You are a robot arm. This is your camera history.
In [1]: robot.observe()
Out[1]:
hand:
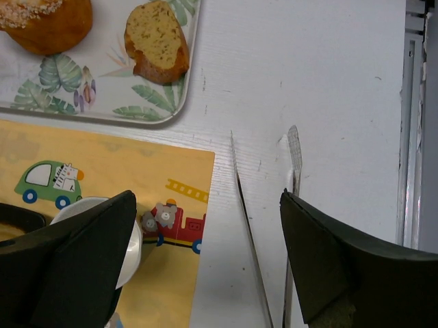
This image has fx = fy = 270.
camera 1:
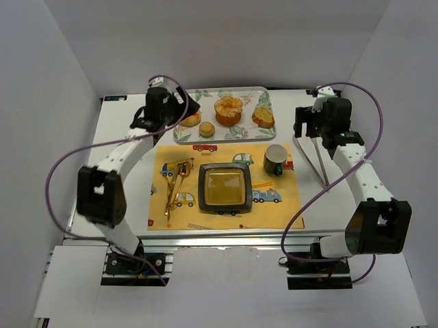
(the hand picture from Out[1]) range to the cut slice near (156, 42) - 34 cm
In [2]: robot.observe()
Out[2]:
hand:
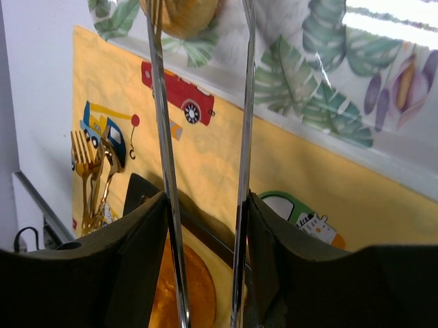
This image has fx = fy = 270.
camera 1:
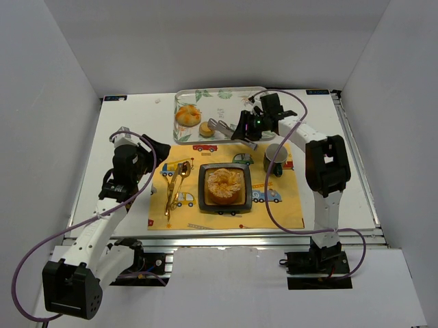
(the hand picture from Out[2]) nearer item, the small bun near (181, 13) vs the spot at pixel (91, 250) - The spot at pixel (91, 250)
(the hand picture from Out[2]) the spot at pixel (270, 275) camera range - 8 cm
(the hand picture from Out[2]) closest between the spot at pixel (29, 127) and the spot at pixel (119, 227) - The spot at pixel (119, 227)
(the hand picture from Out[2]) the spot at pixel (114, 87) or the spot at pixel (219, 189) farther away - The spot at pixel (114, 87)
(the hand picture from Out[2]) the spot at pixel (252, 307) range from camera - 23 cm
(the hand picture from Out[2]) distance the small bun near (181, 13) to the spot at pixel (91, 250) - 17 cm
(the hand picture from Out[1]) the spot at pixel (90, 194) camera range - 34 cm
